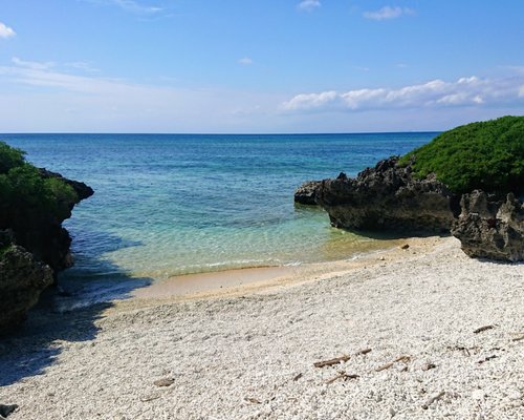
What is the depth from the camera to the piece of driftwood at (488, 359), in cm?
864.1
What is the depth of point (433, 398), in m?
7.445
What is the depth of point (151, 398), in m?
9.211
